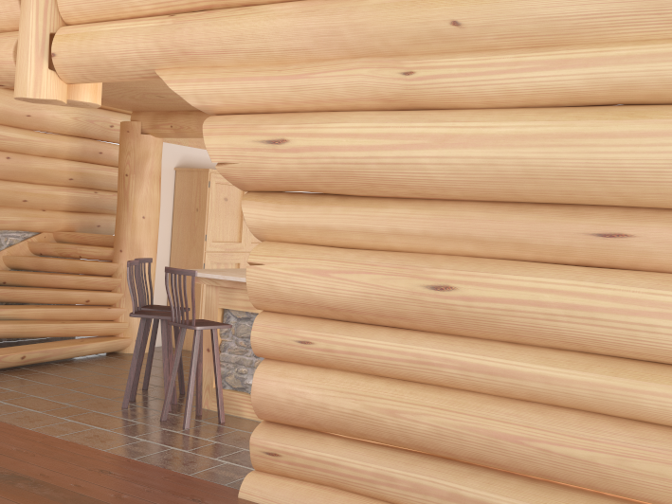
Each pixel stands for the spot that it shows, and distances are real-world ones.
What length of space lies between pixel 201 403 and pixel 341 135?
337cm

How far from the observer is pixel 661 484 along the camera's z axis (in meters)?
4.12

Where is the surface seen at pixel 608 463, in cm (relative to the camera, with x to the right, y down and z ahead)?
(134, 104, 423)

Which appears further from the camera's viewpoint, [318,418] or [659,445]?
[318,418]

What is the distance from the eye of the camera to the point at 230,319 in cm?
762

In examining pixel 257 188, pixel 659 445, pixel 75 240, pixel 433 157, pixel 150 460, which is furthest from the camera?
pixel 75 240

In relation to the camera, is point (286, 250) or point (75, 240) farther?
point (75, 240)

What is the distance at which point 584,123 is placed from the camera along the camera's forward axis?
14.2 feet

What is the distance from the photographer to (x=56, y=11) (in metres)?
6.43

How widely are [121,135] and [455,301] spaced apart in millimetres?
6922

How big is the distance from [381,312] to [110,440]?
2708mm

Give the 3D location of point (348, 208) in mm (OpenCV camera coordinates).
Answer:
(74, -264, 5161)

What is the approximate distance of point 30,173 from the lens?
34.7 feet

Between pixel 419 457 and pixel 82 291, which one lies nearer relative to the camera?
pixel 419 457

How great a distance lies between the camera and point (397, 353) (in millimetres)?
4858

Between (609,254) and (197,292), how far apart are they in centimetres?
732

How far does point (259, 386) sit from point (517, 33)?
261 cm

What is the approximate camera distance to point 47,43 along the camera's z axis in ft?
21.0

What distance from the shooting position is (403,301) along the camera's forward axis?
15.8 feet

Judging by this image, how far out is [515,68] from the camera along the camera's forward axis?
180 inches

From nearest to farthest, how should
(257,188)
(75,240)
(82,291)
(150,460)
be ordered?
(257,188)
(150,460)
(82,291)
(75,240)

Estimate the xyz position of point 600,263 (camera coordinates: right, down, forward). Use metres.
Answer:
(1.37, 0.06, 4.46)

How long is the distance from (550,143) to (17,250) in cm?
810
